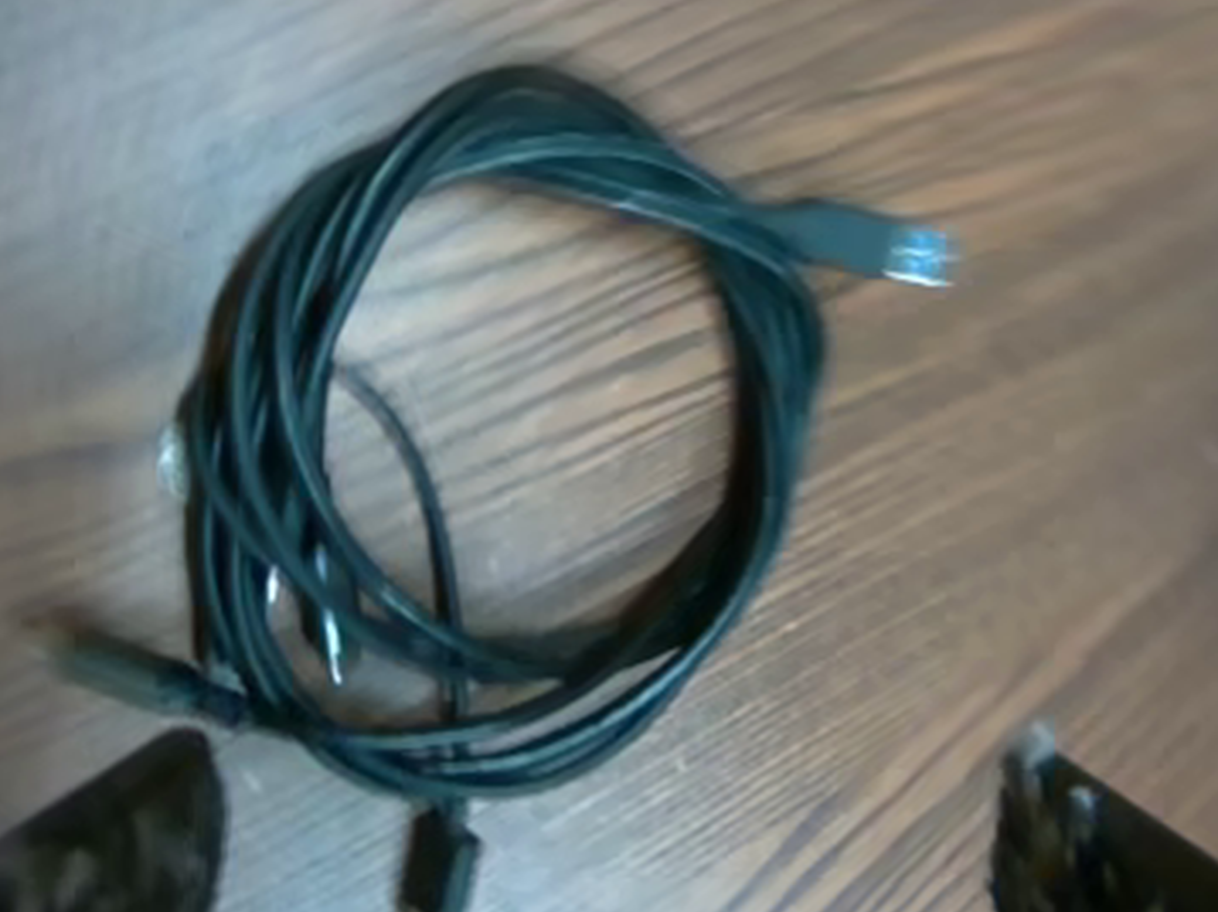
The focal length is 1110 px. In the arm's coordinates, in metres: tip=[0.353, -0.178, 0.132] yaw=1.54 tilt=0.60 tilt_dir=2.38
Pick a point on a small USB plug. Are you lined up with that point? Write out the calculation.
Small USB plug: pixel (842, 236)
Spot straight below the gripper: (334, 558)
Gap right in the picture: about 0.106 m
Gap up in the picture: about 0.067 m
Picture right, in the arm's axes = (cos(yaw), sin(yaw)) = (cos(1.54), sin(1.54)) = (0.031, 1.000)
Picture up, in the arm's axes = (-sin(yaw), cos(yaw)) = (-1.000, 0.031)
Move = gap right * picture right + gap up * picture up = 0.106 * (0.031, 1.000) + 0.067 * (-1.000, 0.031) = (-0.064, 0.108) m
Goal = tip + move = (0.353, -0.178) + (-0.064, 0.108) = (0.289, -0.070) m
Length of the move = sqrt((-0.064)^2 + 0.108^2) = 0.126 m
Lined up (within 0.02 m)? 0.126 >= 0.02, so no
